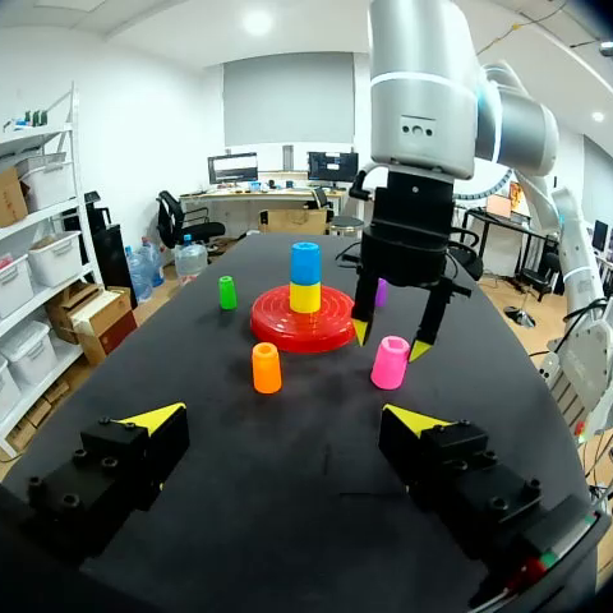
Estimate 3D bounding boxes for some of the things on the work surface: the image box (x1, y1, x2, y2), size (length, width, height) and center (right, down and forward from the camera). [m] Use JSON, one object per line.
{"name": "orange cup", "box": [252, 342, 282, 395], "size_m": [0.030, 0.027, 0.053], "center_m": [-0.043, 0.073, 0.296]}

